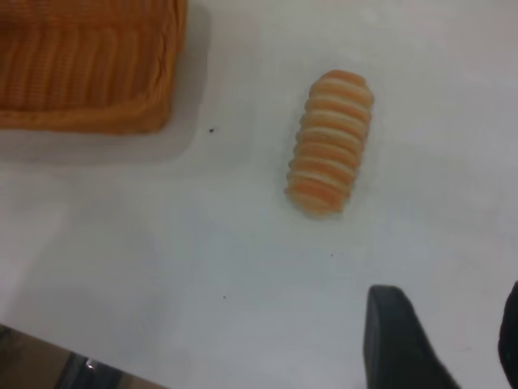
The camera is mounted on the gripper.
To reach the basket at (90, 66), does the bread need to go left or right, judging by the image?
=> Left.
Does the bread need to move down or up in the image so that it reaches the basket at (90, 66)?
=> Up.
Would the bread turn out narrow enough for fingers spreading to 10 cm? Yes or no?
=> Yes.
